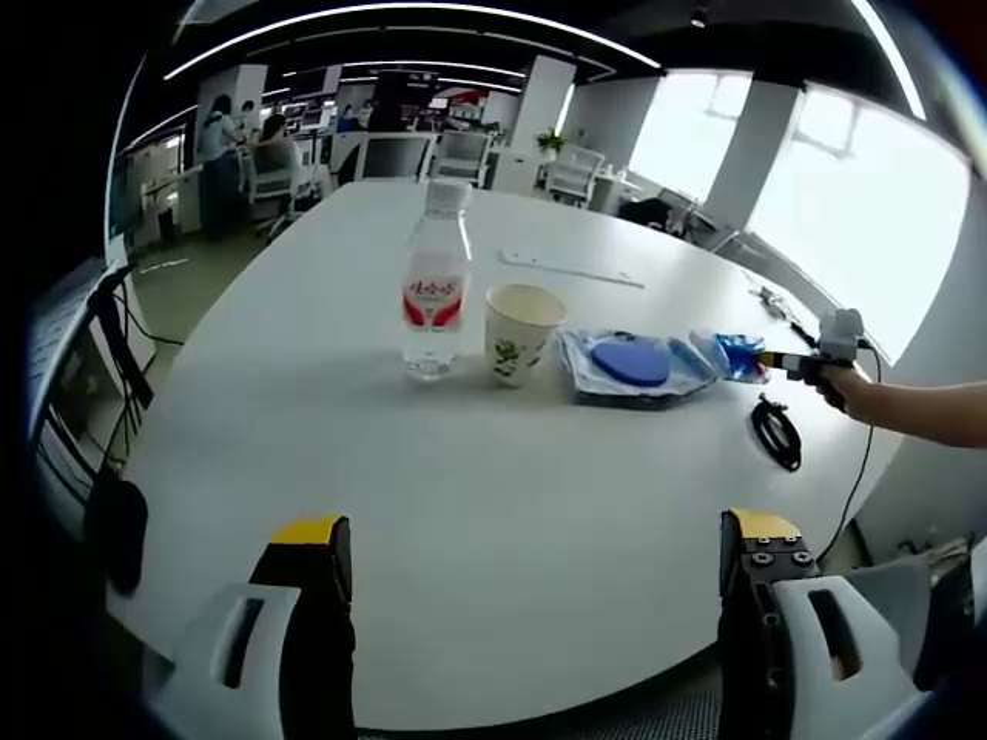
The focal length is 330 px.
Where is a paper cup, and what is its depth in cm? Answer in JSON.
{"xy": [529, 335], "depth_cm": 26.9}
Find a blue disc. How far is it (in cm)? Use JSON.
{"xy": [639, 363], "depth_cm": 37.8}
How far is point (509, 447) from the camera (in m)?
0.27
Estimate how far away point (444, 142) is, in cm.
230.4
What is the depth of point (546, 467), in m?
0.26
